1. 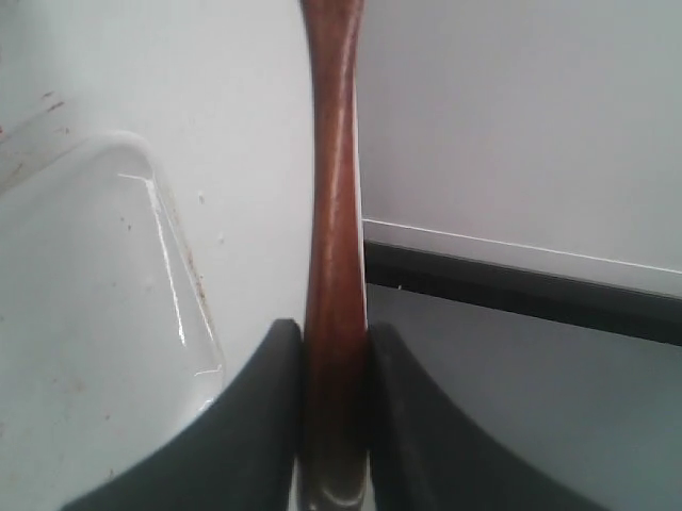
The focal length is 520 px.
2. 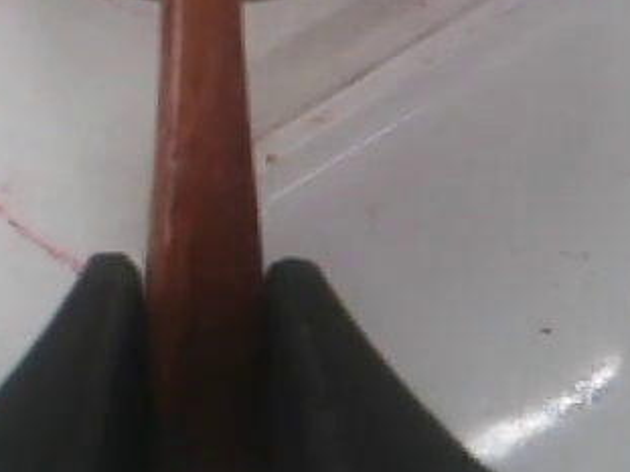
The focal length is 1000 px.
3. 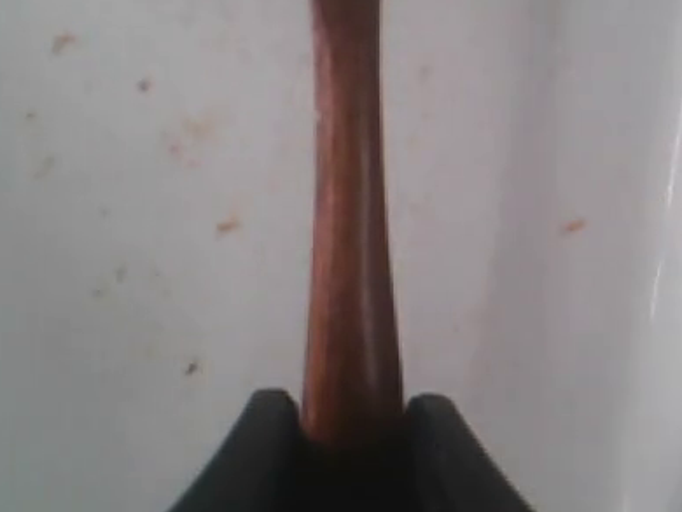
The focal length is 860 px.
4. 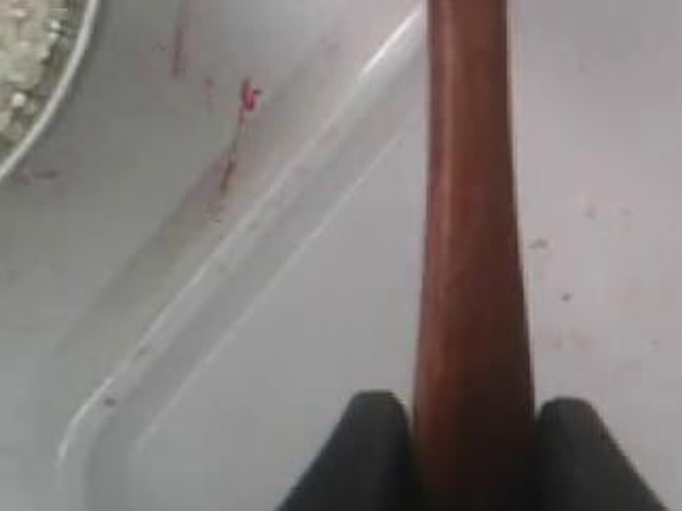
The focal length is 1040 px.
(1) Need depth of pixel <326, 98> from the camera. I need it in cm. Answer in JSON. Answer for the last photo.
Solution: {"value_cm": 26.1}
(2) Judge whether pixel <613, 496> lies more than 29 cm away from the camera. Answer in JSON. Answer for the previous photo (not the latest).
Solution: {"value": false}
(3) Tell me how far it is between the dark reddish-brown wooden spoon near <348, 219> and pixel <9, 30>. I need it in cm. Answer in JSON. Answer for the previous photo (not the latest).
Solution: {"value_cm": 9.5}
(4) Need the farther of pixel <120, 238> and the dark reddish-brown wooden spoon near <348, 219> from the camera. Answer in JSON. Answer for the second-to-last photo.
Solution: {"value": "pixel <120, 238>"}
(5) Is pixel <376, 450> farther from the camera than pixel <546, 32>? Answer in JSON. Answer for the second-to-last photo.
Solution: {"value": false}
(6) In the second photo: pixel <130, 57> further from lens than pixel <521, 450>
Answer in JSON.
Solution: {"value": false}
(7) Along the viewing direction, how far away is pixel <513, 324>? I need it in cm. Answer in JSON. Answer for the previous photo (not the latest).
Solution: {"value_cm": 17.0}
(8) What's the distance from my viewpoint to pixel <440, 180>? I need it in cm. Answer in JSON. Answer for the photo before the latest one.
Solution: {"value_cm": 17.0}
